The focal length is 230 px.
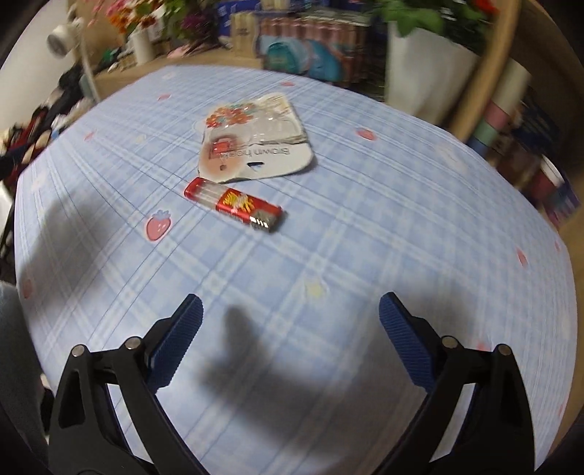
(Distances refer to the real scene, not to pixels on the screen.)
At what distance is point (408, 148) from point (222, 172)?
0.743ft

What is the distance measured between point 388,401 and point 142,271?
0.638 ft

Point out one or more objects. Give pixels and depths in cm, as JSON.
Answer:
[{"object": "small red tube-shaped package", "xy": [234, 205], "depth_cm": 16.5}]

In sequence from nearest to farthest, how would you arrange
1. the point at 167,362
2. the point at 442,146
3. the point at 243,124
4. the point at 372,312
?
the point at 167,362 → the point at 372,312 → the point at 243,124 → the point at 442,146

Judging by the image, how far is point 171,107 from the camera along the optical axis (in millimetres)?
278

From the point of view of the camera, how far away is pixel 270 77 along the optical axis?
347 mm

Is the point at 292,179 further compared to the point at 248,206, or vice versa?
the point at 292,179

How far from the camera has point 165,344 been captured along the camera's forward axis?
7.0 cm

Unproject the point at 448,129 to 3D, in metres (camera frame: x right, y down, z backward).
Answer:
(0.304, -0.205, -0.327)

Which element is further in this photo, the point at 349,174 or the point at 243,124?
the point at 243,124

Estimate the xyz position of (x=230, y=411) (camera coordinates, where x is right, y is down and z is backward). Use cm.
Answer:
(-3.7, 10.5, -9.9)

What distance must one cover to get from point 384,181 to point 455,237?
91 mm

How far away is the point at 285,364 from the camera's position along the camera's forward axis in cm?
11.8

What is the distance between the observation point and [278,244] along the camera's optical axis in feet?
0.53

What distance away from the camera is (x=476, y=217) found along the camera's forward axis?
0.20m

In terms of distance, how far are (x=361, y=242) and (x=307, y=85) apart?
0.31m

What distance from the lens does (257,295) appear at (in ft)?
0.46

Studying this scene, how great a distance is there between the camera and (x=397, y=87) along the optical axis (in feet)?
1.03
